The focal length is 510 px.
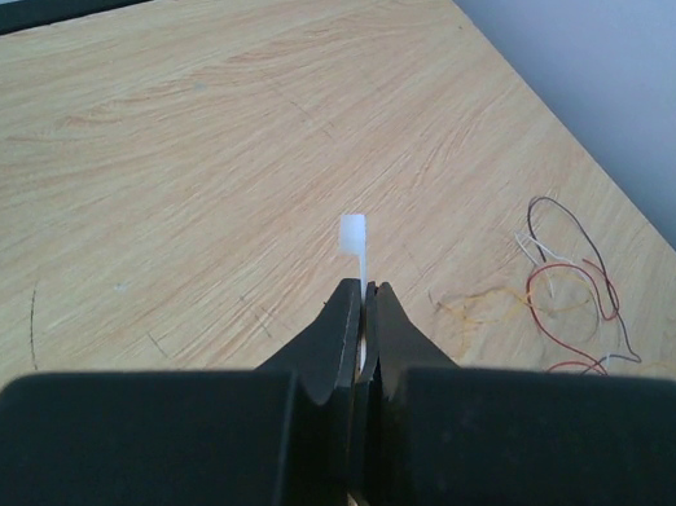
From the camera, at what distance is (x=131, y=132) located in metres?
0.341

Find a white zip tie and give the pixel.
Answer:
[351, 237]

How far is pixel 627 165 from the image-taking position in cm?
71.6

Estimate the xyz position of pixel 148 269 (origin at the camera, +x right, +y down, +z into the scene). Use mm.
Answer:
(-112, 10, 306)

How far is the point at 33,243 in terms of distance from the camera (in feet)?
0.923

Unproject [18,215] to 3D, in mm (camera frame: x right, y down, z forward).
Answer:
(-175, -21, 284)

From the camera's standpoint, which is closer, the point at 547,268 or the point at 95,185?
the point at 95,185

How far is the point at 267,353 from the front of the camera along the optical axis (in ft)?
1.052

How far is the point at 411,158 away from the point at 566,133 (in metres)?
0.314

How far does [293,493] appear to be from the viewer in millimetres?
42

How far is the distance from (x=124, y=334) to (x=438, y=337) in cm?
22.6

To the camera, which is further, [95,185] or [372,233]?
[372,233]

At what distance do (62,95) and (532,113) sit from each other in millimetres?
537

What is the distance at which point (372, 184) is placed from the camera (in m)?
0.434

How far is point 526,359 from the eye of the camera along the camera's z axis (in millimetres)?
435

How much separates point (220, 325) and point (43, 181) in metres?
0.132

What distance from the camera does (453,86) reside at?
571 millimetres
